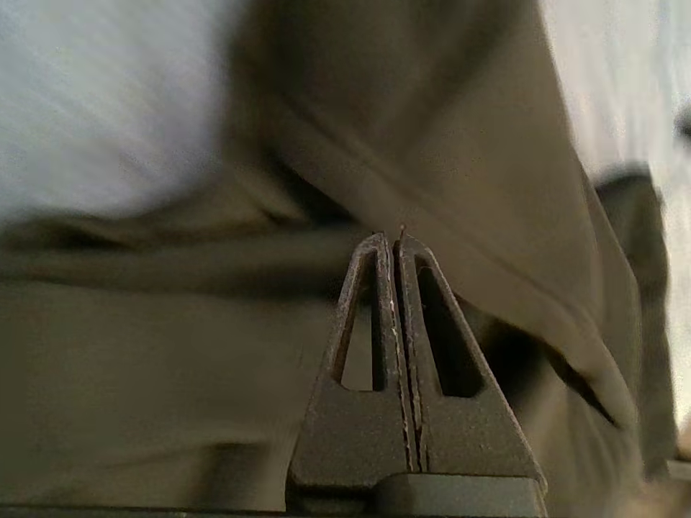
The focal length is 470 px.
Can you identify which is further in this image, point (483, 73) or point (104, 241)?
point (483, 73)

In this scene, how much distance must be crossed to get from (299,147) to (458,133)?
9.2 centimetres

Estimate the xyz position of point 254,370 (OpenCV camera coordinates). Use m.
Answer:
(-0.037, 0.045, 0.190)

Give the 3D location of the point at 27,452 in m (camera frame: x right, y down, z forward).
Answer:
(-0.107, 0.065, 0.156)

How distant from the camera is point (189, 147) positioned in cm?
21.6

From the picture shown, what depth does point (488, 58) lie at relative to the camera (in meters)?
0.268

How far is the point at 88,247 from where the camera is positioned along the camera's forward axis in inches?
7.22

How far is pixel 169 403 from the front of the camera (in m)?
0.174

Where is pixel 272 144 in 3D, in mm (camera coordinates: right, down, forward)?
(-35, -55, 225)

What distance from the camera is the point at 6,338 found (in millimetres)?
161

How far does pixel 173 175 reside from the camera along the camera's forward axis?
0.694 feet

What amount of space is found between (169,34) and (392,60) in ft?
0.358

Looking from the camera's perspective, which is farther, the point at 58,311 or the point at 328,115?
the point at 328,115

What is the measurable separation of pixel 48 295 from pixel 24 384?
1.24 inches

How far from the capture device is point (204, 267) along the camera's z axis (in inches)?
7.70

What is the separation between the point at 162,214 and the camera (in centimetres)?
20.2

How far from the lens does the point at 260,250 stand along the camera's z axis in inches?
8.10

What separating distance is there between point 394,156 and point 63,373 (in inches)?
6.86

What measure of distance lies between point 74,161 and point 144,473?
12.5 centimetres

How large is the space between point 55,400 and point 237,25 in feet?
0.598

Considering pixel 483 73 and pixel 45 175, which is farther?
pixel 483 73
